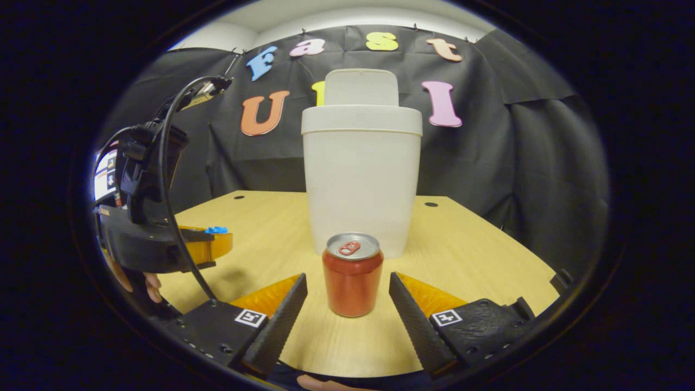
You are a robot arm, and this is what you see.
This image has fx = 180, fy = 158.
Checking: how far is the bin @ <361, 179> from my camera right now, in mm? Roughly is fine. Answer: around 264mm
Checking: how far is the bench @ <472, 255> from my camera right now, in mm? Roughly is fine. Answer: around 278mm
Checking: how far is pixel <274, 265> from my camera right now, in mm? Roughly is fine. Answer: around 273mm
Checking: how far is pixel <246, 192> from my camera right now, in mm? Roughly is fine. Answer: around 842mm
